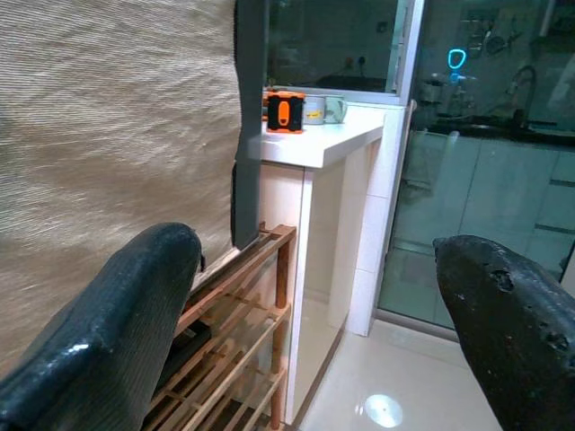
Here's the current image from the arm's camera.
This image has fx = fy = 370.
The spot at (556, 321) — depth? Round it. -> 6 centimeters
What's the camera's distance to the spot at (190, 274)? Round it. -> 10 centimeters
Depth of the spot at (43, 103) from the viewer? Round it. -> 25 centimeters
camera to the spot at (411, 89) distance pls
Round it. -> 102 centimeters
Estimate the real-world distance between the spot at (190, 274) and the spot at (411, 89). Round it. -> 106 centimeters
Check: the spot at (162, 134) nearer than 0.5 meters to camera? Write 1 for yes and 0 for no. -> 1
